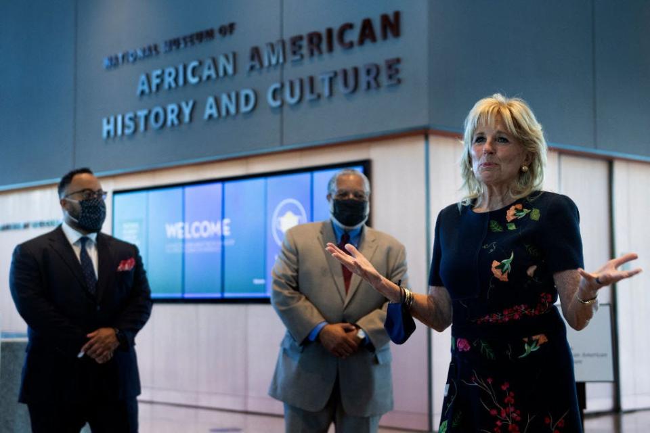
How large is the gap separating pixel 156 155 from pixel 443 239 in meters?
7.23

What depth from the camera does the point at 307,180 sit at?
8055 millimetres

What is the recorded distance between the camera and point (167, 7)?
937 cm

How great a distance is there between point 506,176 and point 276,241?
20.1 feet

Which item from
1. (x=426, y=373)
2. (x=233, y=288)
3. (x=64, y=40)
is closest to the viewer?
(x=426, y=373)

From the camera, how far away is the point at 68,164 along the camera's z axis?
33.3 feet

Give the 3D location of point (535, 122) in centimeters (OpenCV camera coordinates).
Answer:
(58, -26, 234)

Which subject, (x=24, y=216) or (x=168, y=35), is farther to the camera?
(x=24, y=216)

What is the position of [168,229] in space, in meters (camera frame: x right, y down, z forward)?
(-1.73, 0.14, 9.43)

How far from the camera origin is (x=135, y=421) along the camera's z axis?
412 cm

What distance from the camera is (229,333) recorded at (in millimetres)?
8789

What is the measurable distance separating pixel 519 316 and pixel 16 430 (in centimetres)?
381

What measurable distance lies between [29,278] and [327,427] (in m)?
1.61

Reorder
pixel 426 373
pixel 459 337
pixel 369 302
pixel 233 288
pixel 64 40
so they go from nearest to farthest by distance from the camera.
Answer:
pixel 459 337, pixel 369 302, pixel 426 373, pixel 233 288, pixel 64 40

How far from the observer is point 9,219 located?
11.5 metres

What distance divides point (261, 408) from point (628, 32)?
525 cm

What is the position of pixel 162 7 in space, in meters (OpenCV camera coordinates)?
(-1.80, -2.32, 9.42)

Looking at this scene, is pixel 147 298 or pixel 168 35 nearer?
pixel 147 298

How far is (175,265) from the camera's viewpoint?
932cm

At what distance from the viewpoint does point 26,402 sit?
3992 mm

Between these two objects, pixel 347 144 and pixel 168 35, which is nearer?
pixel 347 144

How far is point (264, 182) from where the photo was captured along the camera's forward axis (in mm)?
8477

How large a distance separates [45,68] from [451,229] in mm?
9156
